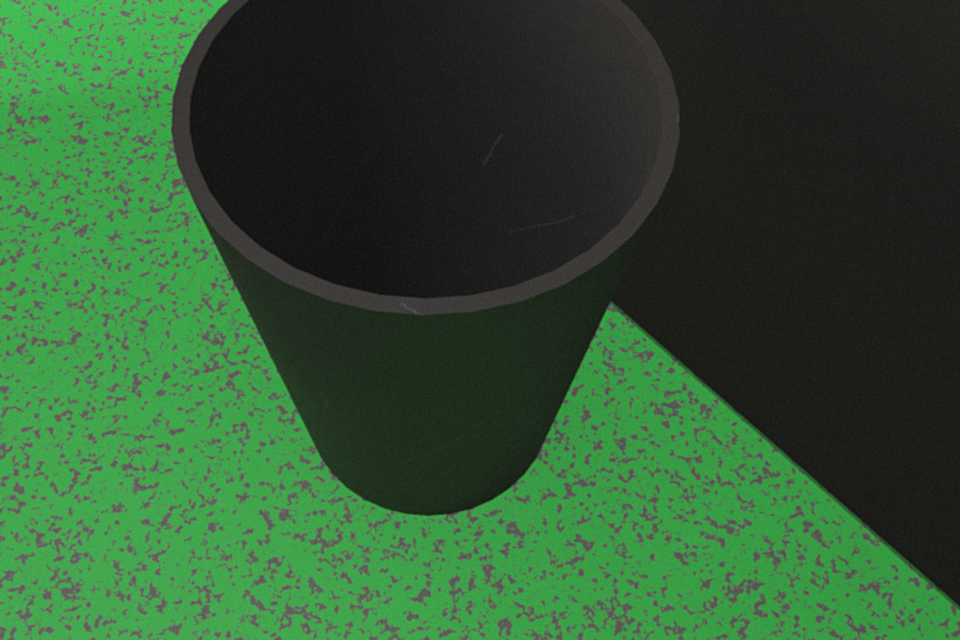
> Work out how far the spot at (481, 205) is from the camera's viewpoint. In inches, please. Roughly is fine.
11 in
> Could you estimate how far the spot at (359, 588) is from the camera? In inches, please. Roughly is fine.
11 in
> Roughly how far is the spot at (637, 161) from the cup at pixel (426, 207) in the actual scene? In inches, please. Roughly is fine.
3 in
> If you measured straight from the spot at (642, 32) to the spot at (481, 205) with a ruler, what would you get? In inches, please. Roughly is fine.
3 in
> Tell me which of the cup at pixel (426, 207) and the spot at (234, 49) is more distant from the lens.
The cup at pixel (426, 207)
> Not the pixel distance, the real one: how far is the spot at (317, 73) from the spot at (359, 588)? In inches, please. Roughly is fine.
5 in
